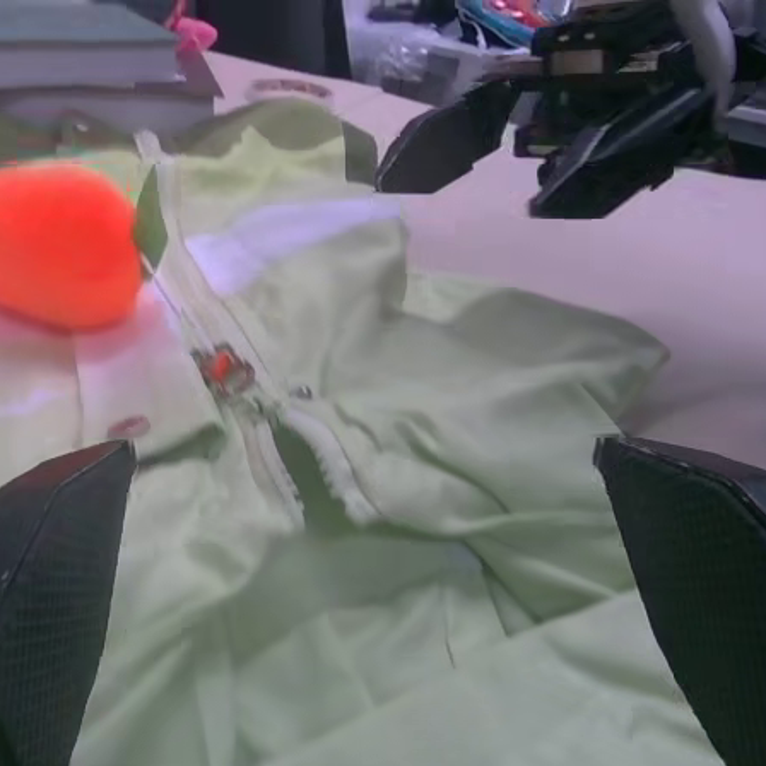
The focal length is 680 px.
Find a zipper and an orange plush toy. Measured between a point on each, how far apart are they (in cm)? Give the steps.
Zipper: at (240, 380), depth ≈ 23.4 cm
Orange plush toy: at (38, 238), depth ≈ 24.4 cm
Offset across the image ≈ 9.1 cm
Depth offset = 24.4 − 23.4 = 1.0 cm
Straight-line distance = √(offset across the image² + depth offset²) = √(9.1² + 1.0²) = 9.2 cm
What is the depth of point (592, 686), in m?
0.166
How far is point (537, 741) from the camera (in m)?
0.154
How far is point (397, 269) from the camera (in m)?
0.305
